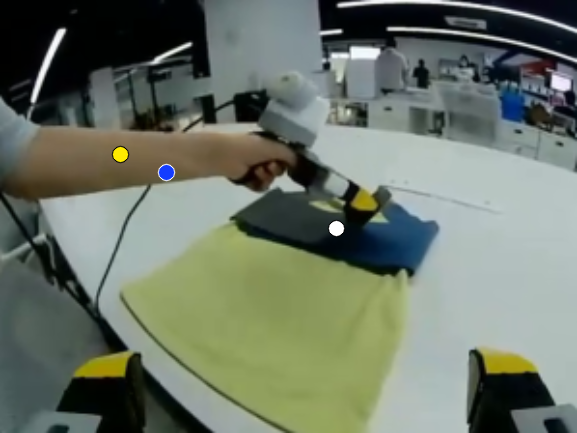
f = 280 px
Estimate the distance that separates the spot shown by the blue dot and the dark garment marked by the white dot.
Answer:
0.291 metres
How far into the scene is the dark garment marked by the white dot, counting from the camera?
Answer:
0.462 metres
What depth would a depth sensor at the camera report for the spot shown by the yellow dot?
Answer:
0.233 metres
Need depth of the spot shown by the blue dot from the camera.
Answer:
0.263 metres
